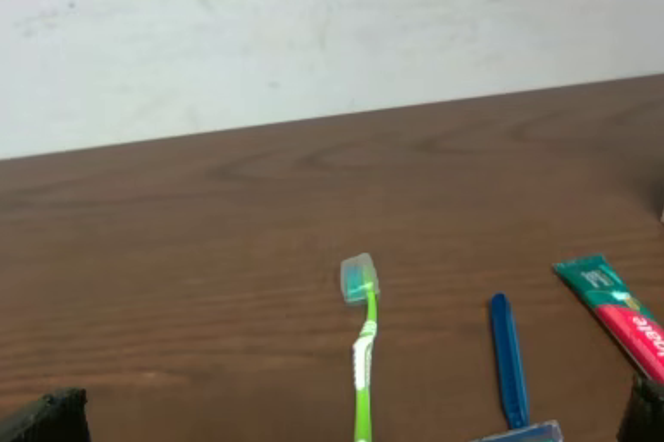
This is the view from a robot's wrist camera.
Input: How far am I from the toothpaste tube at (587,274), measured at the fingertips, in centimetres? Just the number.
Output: 29.8
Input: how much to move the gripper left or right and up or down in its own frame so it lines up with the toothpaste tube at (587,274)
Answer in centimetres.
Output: right: 15.3, down: 11.5
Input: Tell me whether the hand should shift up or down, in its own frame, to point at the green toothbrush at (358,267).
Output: down
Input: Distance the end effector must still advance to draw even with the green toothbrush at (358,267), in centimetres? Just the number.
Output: 25.1
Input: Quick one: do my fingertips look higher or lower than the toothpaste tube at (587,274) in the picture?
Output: lower
